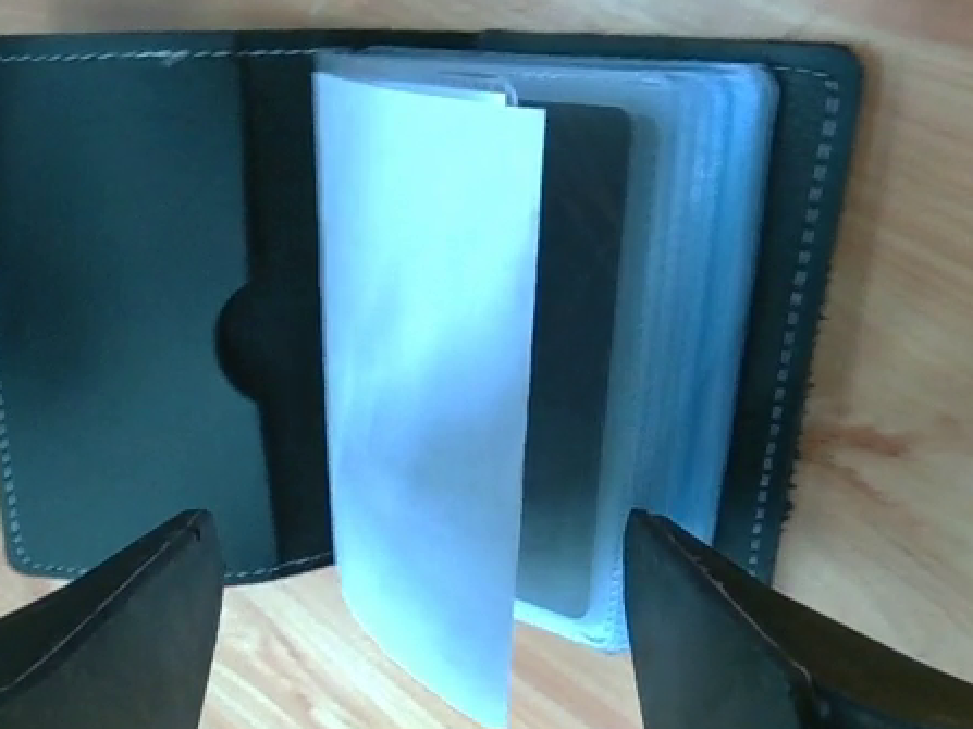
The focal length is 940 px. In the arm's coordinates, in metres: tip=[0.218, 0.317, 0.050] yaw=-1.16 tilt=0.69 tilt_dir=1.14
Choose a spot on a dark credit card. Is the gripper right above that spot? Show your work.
Dark credit card: at (582, 340)
Where the gripper would land: (418, 504)
Gap right in the image: about 0.027 m
Gap up in the image: about 0.032 m
Image right, in the arm's axes = (cos(yaw), sin(yaw)) = (cos(-1.16), sin(-1.16)) = (0.399, -0.917)
Image up, in the arm's axes = (-sin(yaw), cos(yaw)) = (0.917, 0.399)
Move = gap right * image right + gap up * image up = 0.027 * (0.399, -0.917) + 0.032 * (0.917, 0.399) = (0.040, -0.012) m
Target = tip + move = (0.218, 0.317) + (0.040, -0.012) = (0.258, 0.305) m
Length of the move = sqrt(0.040^2 + (-0.012)^2) = 0.042 m
Lined up (within 0.02 m)? 0.042 >= 0.02, so no
